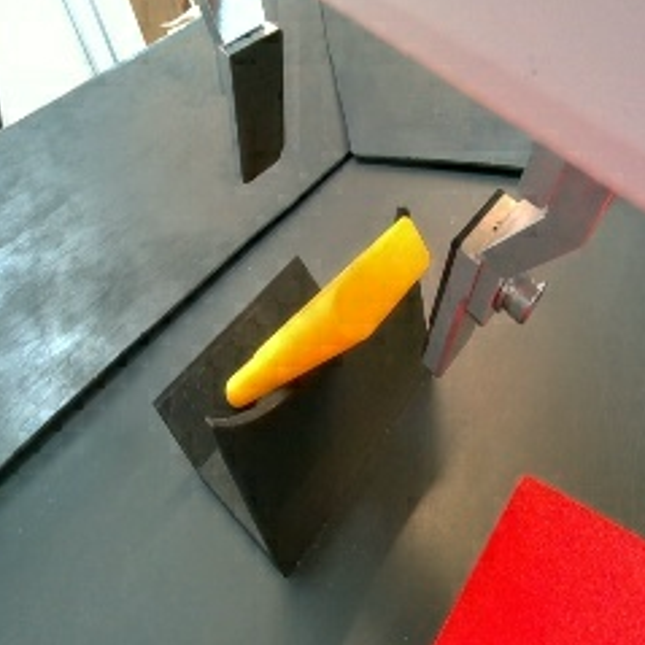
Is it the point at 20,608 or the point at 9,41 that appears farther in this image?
the point at 9,41

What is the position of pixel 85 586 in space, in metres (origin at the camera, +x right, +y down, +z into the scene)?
(-0.127, 0.106, 0.221)

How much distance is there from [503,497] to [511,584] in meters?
0.076

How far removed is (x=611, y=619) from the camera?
0.101 metres

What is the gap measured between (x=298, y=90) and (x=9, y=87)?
0.318 meters

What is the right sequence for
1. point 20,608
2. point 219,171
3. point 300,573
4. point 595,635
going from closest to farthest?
point 595,635 < point 300,573 < point 20,608 < point 219,171

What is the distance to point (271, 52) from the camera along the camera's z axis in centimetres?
15.0

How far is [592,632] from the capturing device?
0.100 meters

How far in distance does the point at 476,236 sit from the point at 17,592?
279 mm

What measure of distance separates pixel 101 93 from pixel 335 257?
0.863ft

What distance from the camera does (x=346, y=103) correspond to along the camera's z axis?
0.479 m

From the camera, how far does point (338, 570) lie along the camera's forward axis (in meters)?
0.184

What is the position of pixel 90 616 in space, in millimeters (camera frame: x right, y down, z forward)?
(-117, 111, 208)

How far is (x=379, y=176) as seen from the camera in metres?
0.429

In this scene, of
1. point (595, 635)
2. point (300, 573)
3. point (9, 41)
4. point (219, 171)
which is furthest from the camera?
point (9, 41)

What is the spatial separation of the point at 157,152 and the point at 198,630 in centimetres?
33.2

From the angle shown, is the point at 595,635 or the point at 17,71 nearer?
the point at 595,635

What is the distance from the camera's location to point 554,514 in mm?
120

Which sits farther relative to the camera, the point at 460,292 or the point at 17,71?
the point at 17,71

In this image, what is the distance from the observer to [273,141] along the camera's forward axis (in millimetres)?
169

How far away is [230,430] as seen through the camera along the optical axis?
6.04 inches

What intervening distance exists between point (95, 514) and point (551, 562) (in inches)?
9.74

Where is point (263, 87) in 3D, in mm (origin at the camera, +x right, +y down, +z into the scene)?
(-22, -64, 154)
